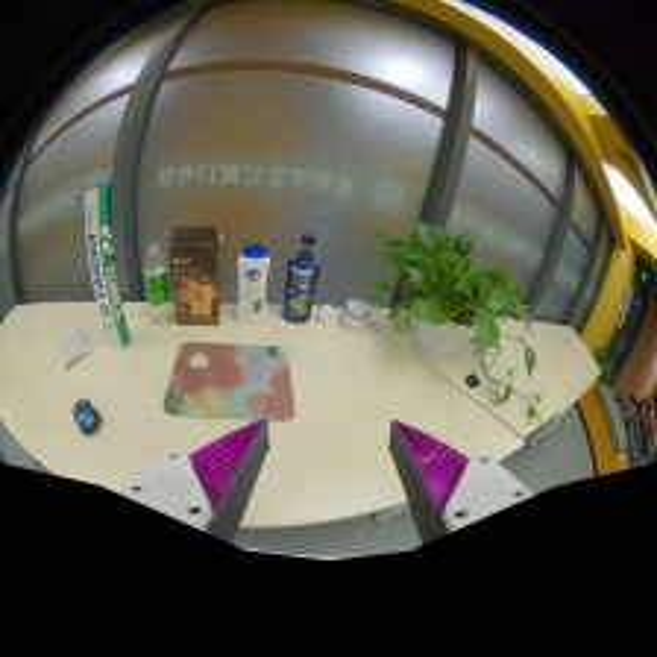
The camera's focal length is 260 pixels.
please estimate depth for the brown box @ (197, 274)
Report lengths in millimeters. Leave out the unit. 526
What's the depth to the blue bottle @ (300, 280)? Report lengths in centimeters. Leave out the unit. 62.4
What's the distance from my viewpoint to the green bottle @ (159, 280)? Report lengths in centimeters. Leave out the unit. 50.7
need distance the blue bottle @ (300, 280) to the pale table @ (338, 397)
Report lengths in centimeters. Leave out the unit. 29.6
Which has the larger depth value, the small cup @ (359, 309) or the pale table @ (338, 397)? small cup
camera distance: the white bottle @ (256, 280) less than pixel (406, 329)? Yep.
